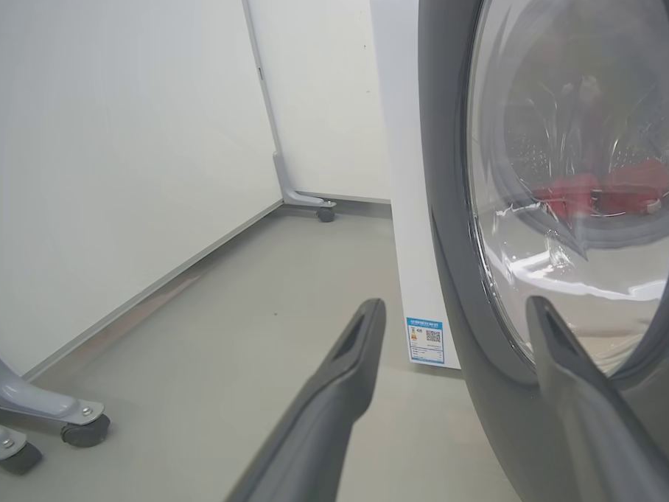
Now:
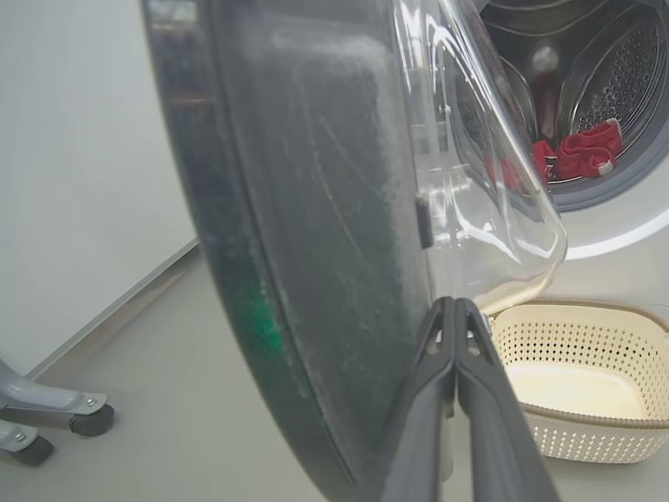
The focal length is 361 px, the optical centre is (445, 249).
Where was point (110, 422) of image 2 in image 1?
[104, 433]
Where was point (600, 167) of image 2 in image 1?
[649, 205]
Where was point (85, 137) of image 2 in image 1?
[112, 134]
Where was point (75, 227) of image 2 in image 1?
[92, 224]
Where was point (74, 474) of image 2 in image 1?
[60, 488]
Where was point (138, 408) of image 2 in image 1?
[135, 421]
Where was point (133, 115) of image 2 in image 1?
[163, 116]
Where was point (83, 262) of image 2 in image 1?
[96, 260]
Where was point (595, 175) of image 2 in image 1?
[642, 212]
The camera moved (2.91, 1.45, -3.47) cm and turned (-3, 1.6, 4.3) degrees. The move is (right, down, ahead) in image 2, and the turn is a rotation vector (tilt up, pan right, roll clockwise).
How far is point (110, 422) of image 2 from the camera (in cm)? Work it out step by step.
Match in image 1: (104, 433)
Lens distortion: too large to triangulate
Depth by eye ≈ 58.7 cm
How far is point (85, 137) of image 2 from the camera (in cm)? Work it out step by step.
Match in image 1: (112, 134)
Lens distortion: too large to triangulate
Depth by eye ≈ 69.0 cm
